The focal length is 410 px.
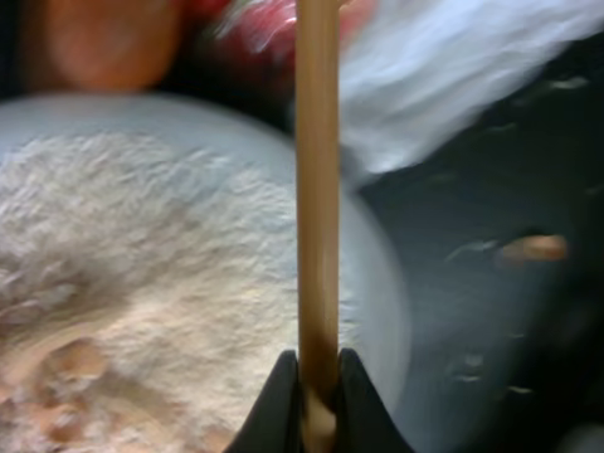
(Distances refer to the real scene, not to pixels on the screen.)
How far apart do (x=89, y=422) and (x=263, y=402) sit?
0.354 feet

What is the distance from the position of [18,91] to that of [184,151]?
0.166 ft

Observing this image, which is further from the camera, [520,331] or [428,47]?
[520,331]

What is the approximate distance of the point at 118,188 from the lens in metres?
0.129

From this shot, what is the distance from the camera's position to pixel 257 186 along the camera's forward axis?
0.138m

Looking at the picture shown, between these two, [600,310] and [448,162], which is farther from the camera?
[600,310]

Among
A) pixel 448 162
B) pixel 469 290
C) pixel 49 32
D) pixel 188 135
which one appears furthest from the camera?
pixel 469 290

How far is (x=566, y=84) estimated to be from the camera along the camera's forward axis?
0.491 feet

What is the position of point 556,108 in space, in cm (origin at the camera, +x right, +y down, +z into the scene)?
(9.9, -4.6, 15.2)

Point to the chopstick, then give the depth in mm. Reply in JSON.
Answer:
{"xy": [318, 189], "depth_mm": 80}

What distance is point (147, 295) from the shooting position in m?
0.136

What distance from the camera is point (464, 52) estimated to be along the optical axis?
0.431 ft

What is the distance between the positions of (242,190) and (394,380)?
0.364 ft

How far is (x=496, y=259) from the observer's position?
0.170 m

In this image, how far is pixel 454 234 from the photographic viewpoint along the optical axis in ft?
0.536

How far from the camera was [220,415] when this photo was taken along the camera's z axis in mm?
157

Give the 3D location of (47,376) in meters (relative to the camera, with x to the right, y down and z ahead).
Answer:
(-0.083, 0.049, 0.137)

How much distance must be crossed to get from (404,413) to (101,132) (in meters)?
0.172
